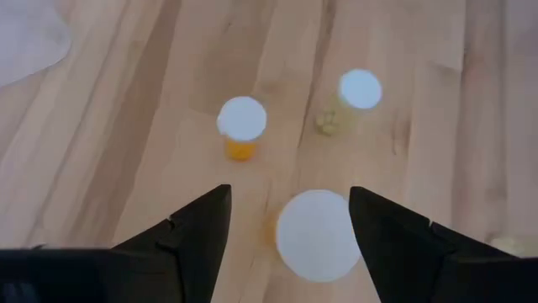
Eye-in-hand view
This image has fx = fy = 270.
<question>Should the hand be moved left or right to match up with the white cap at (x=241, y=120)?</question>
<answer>left</answer>
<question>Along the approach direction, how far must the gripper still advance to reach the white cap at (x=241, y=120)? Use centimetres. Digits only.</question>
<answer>6.4</answer>
